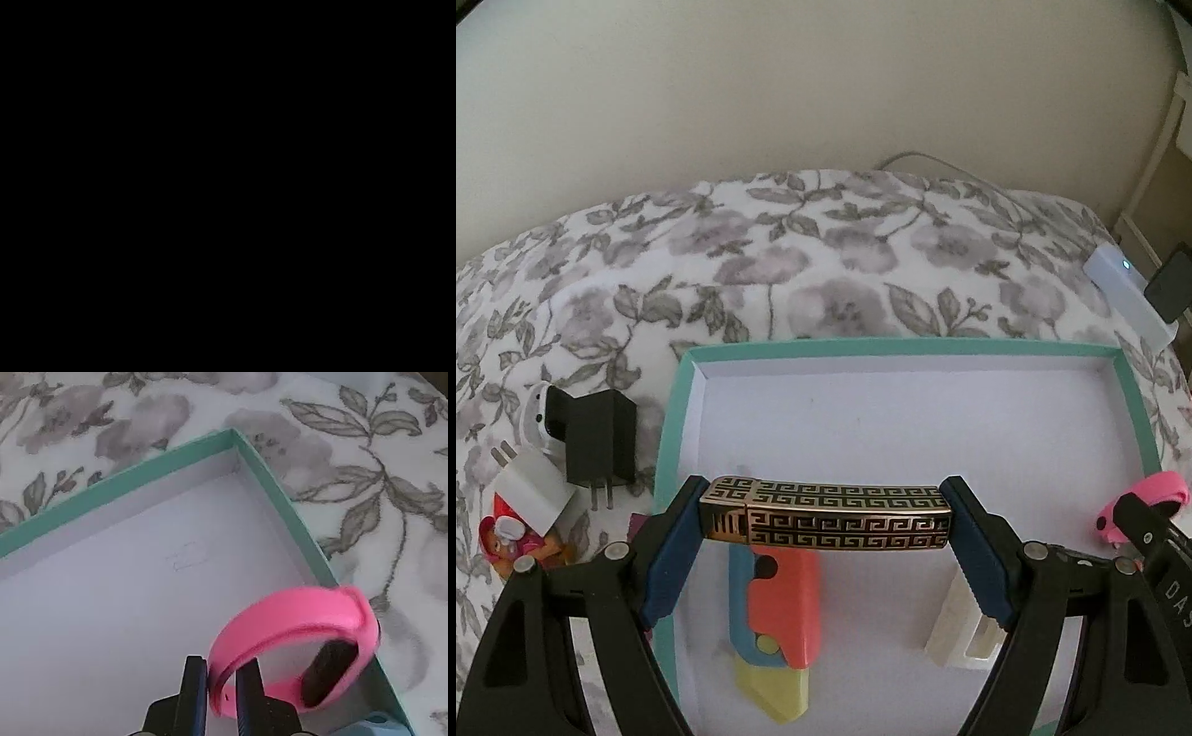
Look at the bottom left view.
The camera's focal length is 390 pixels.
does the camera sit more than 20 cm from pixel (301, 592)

No.

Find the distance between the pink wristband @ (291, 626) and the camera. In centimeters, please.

Its depth is about 10.7 cm.

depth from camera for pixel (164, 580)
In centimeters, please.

Depth: 18.5 cm.

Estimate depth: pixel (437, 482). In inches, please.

7.4 in or so.

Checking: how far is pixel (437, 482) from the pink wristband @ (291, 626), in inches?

roughly 5.6 in

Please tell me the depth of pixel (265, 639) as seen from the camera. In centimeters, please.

Somewhere near 10.8 cm.

